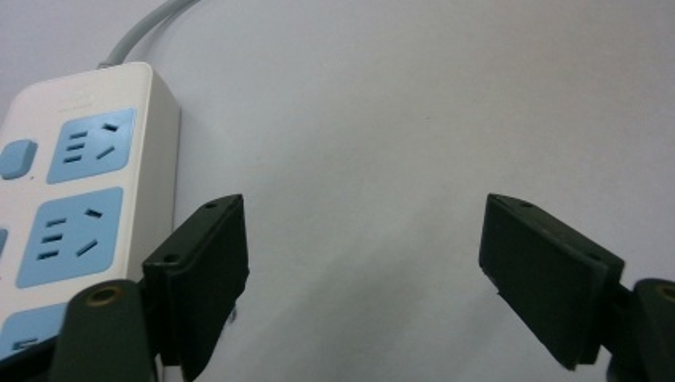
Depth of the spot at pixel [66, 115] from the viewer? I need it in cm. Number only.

15.6

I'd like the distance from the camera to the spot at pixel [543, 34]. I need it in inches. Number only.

7.5

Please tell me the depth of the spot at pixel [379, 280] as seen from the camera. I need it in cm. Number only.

13.5

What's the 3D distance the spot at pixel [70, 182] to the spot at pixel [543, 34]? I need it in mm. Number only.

241

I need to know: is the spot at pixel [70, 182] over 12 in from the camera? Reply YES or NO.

NO.

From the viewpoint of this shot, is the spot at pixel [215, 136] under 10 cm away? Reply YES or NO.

NO.

